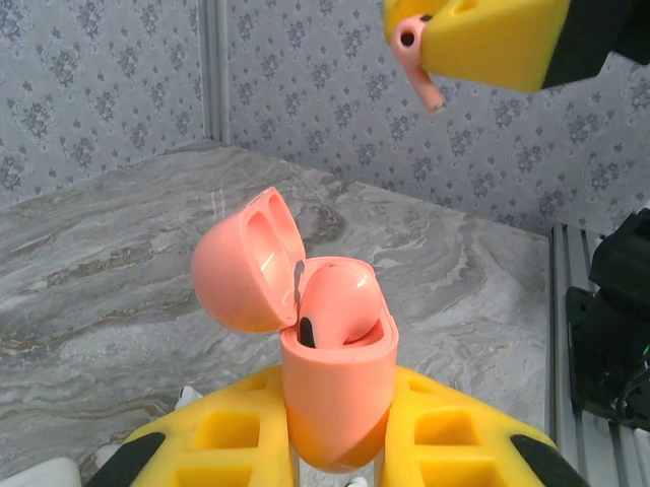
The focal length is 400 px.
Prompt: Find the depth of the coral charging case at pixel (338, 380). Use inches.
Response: 2.5

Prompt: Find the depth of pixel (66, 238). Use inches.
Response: 19.7

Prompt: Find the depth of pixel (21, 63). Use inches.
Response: 21.2

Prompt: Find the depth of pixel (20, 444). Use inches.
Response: 11.2

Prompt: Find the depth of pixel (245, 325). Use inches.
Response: 2.6

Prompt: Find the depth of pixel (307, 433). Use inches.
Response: 2.7

